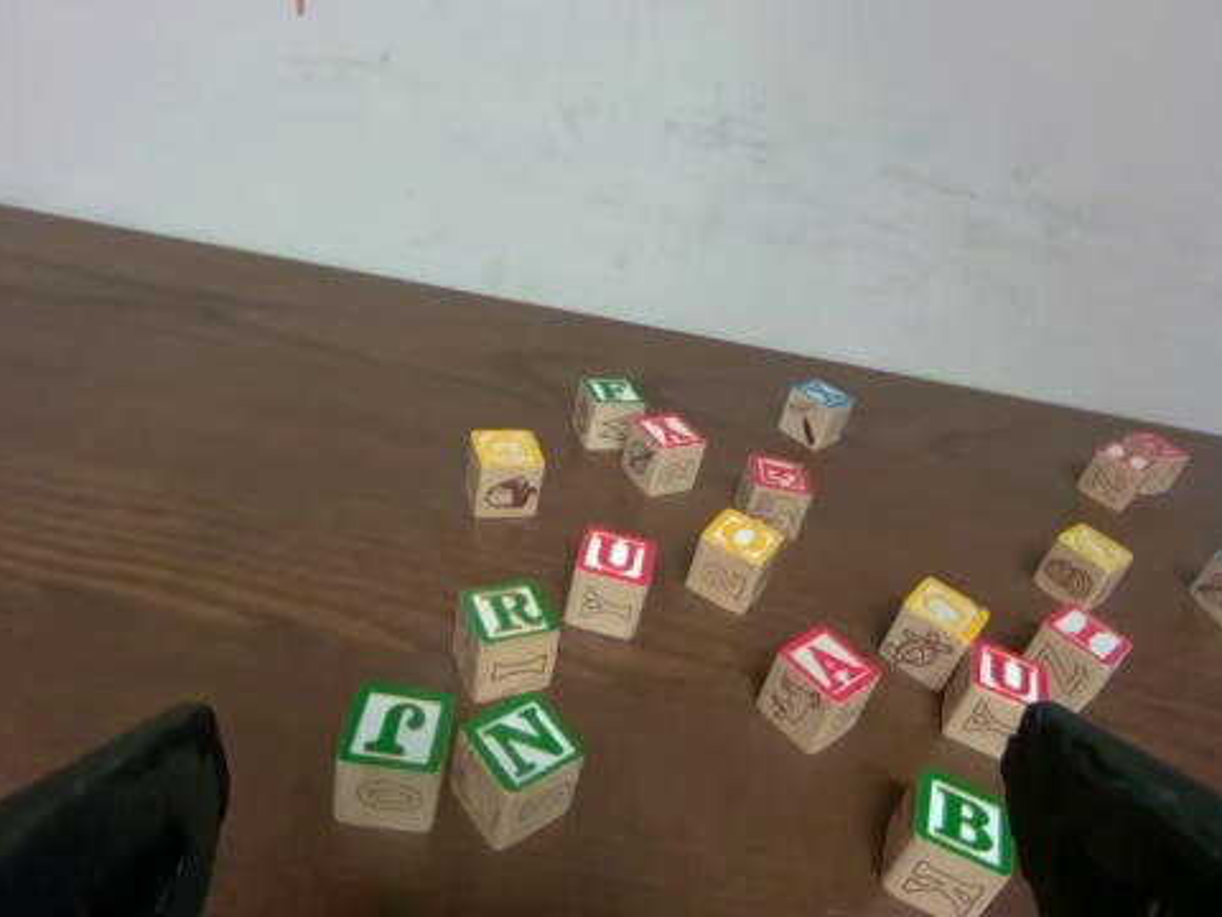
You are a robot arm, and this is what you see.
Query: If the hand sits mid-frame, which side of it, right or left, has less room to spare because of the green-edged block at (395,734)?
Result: Left
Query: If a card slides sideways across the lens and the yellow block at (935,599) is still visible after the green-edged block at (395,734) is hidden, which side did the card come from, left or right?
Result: Left
